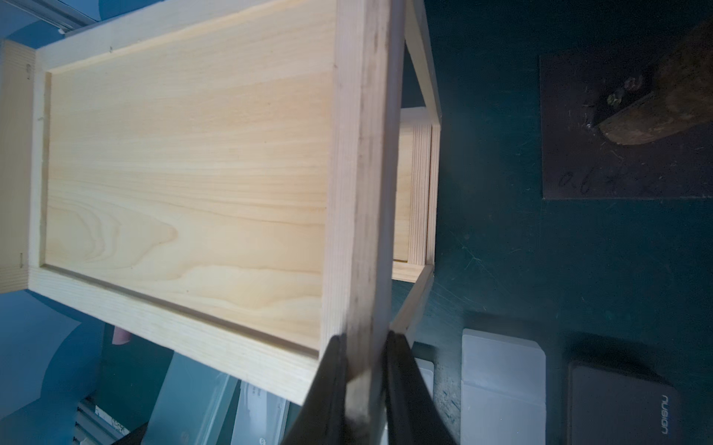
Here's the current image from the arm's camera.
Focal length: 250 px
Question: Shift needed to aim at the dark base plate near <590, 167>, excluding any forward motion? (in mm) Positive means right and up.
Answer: [225, 17]

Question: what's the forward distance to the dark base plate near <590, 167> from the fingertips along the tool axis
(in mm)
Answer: 174

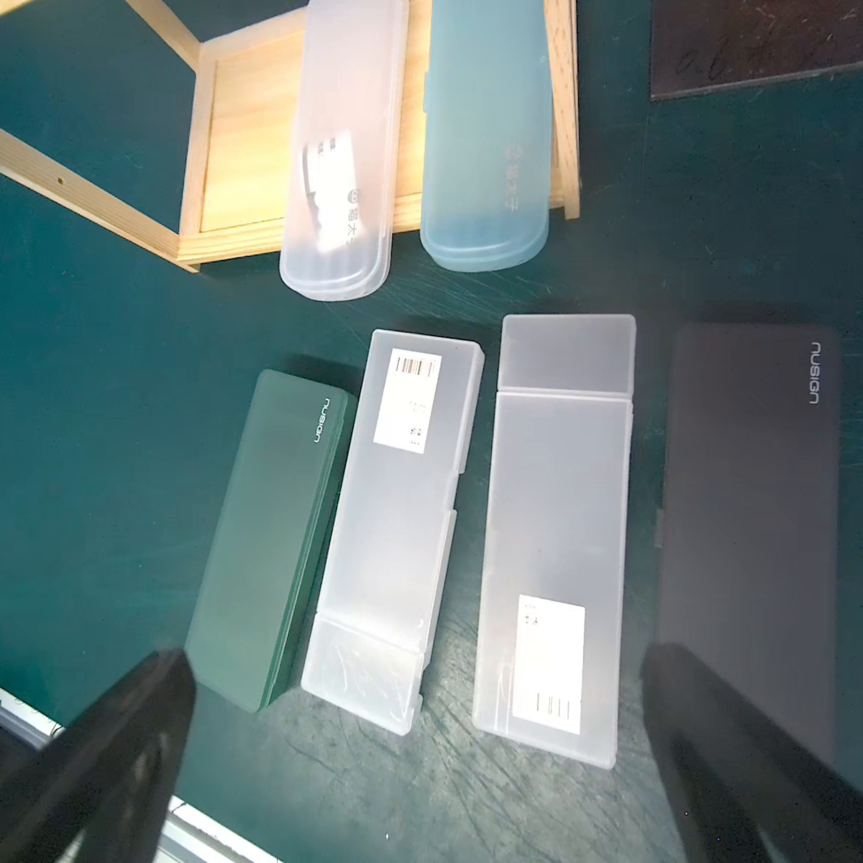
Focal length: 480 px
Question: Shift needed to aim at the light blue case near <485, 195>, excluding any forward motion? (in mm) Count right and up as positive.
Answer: [45, 68]

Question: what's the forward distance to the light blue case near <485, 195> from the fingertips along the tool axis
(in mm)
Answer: 241

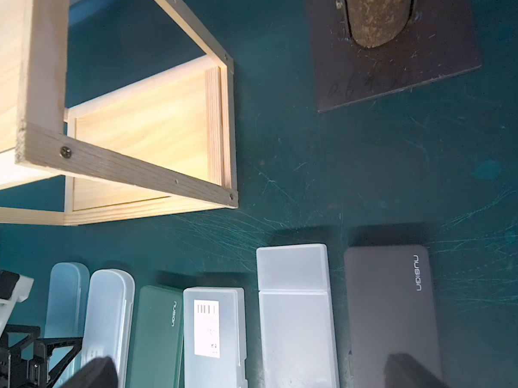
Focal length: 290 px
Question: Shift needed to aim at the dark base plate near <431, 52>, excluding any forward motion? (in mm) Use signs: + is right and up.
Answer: [175, 96]

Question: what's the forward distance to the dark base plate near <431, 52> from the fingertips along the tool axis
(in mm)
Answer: 246

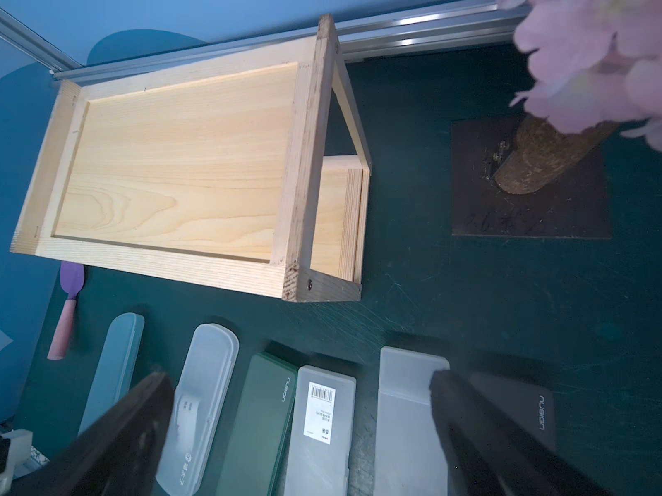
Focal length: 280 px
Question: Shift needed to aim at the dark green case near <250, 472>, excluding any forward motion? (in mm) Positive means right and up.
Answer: [-57, -317]

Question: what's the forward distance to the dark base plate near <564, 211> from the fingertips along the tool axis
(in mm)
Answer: 222

